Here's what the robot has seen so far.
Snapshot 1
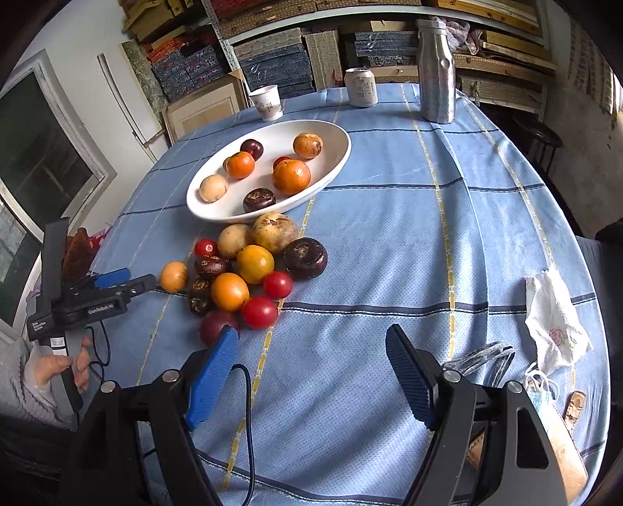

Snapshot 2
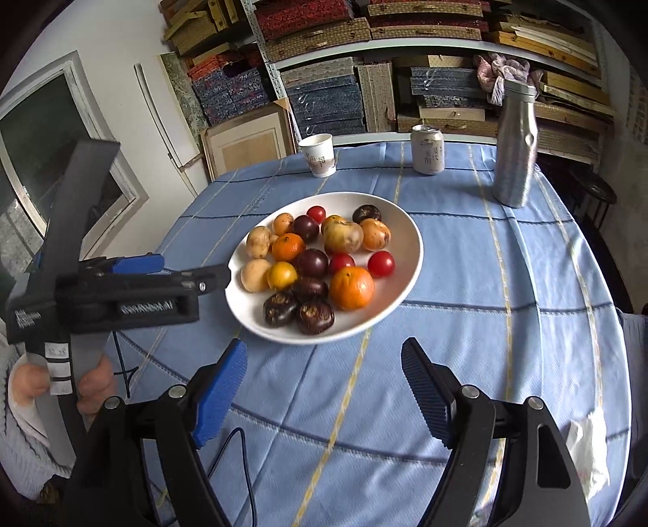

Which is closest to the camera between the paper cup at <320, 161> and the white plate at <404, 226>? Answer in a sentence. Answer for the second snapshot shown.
The white plate sits closer.
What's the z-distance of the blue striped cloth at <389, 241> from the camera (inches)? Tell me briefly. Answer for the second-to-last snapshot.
9.1 inches, roughly.
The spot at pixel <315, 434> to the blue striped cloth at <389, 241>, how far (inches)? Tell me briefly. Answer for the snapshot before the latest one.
Just about 7.4 inches.
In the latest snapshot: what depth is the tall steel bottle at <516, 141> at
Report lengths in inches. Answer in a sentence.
It's about 9.7 inches away.
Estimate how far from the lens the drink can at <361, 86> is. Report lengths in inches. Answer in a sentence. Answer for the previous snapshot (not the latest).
I'd estimate 15.5 inches.
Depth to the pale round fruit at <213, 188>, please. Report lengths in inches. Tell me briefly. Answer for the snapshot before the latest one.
About 12.3 inches from the camera.
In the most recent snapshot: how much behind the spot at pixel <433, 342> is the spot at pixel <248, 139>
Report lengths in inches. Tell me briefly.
39.6 inches behind.
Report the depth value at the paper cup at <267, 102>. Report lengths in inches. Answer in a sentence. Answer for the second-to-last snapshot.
The camera is 18.1 inches from the paper cup at <267, 102>.
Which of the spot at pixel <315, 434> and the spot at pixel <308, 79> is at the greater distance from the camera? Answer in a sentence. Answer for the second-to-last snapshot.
The spot at pixel <308, 79> is deeper.
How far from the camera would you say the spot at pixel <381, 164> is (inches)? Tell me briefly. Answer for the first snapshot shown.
12.0 inches or so.
